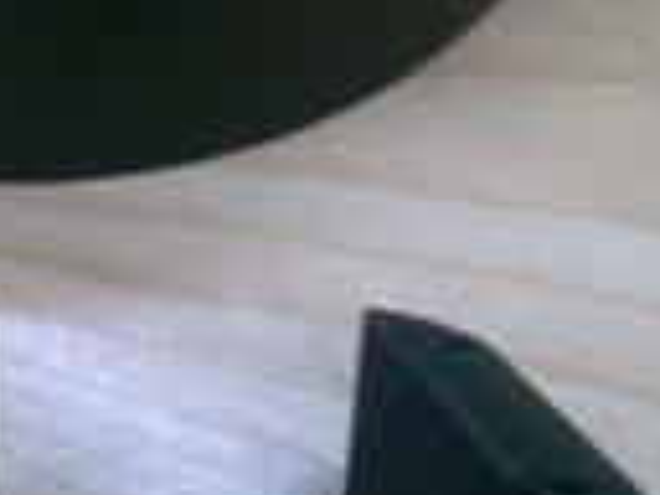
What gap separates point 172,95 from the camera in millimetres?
125

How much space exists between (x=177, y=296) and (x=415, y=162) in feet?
0.110

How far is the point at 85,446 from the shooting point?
4.44 inches

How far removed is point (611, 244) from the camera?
0.441 ft

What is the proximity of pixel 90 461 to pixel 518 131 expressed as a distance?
6.6 cm

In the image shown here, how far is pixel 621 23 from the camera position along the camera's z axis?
156 millimetres

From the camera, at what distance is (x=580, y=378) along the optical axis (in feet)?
0.406

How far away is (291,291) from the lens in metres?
0.127

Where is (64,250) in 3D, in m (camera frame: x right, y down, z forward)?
(-0.031, 0.000, 0.127)

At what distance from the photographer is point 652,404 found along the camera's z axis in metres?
0.123

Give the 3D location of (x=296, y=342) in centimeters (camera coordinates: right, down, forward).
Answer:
(-0.4, 1.0, 12.3)

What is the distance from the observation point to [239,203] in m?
0.134

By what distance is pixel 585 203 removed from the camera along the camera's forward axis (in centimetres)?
13.8

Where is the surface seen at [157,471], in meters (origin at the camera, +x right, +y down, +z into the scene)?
(-0.017, 0.023, 0.112)

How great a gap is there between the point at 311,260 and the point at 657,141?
4.4cm

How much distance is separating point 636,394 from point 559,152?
0.033 meters
